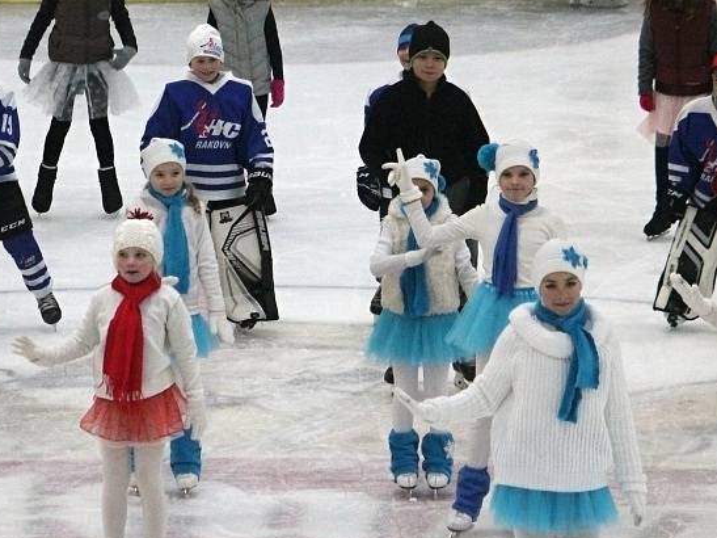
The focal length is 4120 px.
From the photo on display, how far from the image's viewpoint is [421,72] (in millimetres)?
16331

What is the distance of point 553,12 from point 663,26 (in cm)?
1525

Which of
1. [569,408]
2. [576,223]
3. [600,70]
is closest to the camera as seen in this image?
[569,408]

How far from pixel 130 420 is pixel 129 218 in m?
0.86

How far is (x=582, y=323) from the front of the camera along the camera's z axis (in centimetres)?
1170

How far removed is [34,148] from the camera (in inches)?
1131

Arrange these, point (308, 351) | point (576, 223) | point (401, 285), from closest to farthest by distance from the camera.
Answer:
point (401, 285), point (308, 351), point (576, 223)

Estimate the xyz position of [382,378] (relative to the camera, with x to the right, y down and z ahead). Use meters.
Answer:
(0.11, 0.49, 18.56)

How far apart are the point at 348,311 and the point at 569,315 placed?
30.0 ft

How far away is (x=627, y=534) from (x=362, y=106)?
53.3 ft

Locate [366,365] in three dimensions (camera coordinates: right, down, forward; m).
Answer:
(0.04, 0.44, 18.92)

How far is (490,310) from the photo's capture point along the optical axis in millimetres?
14326

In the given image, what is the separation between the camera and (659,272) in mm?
21986

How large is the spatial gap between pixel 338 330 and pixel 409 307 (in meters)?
5.05

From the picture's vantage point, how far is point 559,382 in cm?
1170

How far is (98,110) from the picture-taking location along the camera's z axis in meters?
25.0

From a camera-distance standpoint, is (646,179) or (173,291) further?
(646,179)

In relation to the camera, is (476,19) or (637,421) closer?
(637,421)

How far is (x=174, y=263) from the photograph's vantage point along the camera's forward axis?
1535cm

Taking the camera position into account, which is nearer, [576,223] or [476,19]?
[576,223]

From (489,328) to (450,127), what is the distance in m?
2.31

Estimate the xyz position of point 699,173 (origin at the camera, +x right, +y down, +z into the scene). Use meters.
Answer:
(1.56, -0.44, 18.91)

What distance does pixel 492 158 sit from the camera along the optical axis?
14622 millimetres
